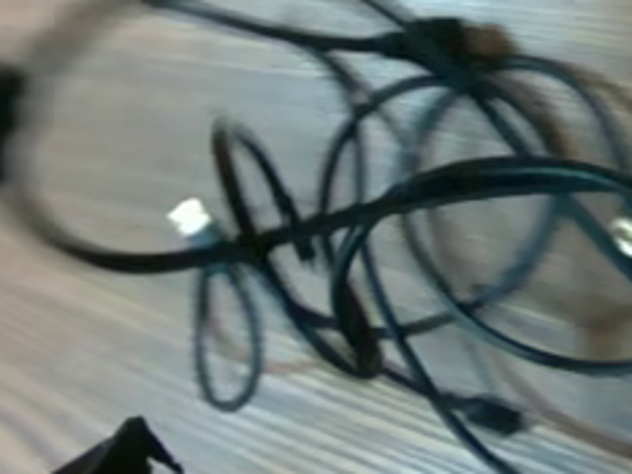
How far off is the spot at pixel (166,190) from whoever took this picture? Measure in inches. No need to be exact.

Around 19 in.

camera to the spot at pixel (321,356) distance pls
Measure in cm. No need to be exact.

Its depth is about 42 cm.

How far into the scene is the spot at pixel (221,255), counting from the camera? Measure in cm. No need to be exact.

Looks like 45 cm.

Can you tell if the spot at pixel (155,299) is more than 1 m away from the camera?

no

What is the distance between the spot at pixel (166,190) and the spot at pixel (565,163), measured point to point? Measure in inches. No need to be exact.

Around 9 in, point to point.

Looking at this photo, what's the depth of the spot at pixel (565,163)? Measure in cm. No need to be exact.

It's about 32 cm away.

